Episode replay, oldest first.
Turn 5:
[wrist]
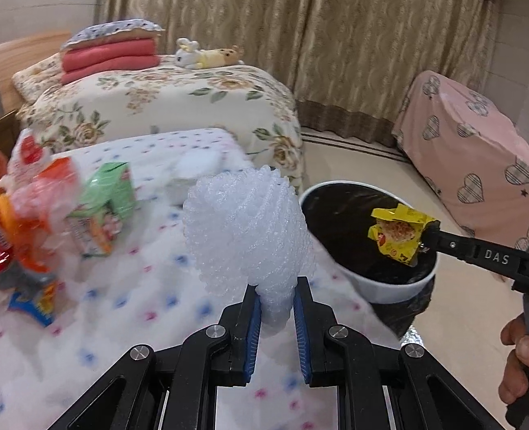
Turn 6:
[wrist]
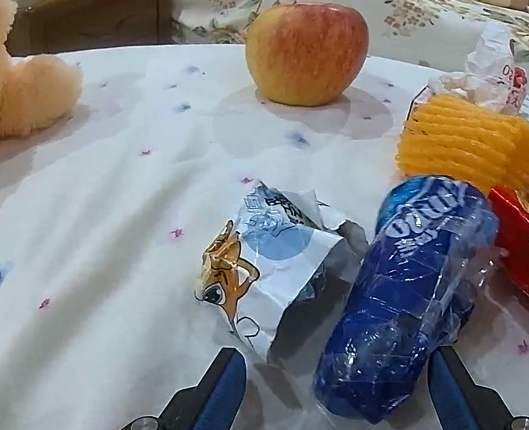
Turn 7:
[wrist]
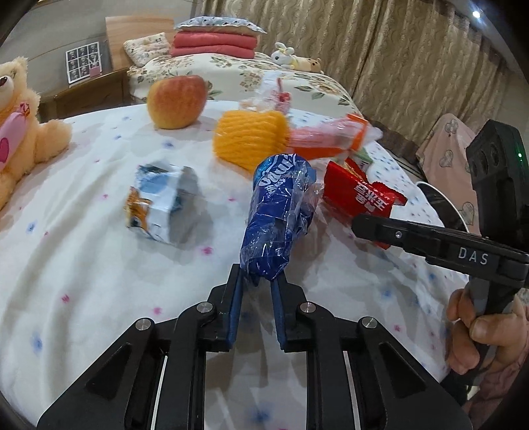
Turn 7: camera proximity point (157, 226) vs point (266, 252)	point (266, 252)
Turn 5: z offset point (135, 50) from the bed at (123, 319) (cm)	84.9
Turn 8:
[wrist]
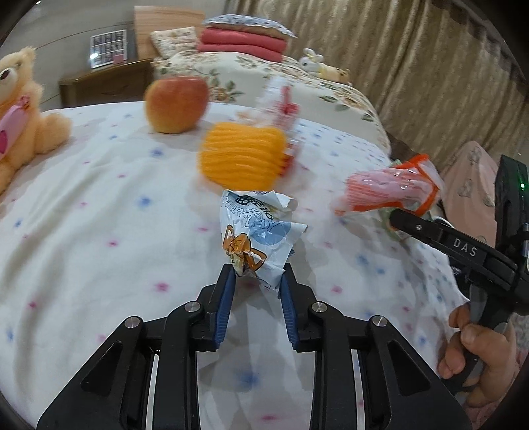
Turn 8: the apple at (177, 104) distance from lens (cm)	20.1
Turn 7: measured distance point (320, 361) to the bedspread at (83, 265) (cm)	15.7
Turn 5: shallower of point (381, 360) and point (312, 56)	point (381, 360)
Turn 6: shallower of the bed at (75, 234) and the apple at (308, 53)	bed
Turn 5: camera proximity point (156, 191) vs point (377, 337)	point (377, 337)
